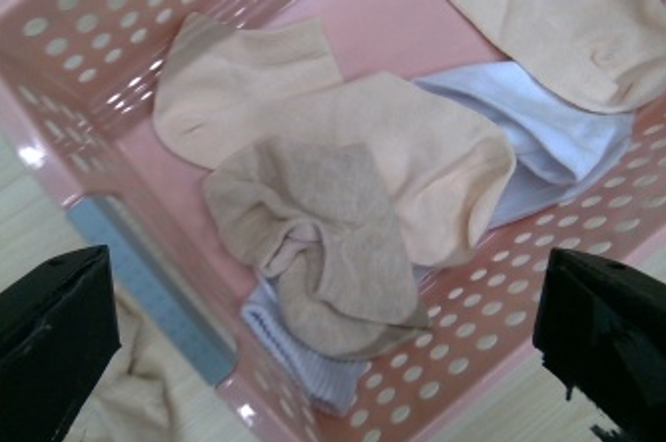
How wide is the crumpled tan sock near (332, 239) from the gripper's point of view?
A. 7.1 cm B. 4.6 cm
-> A
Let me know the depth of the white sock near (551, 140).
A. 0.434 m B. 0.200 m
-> B
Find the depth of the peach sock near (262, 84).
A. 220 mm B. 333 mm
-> A
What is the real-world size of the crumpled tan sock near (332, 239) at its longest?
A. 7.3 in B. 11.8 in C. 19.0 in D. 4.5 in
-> D
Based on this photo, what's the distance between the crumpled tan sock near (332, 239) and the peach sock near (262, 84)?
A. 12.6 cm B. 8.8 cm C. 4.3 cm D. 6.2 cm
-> B
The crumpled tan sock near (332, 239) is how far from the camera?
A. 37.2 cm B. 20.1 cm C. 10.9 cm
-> B
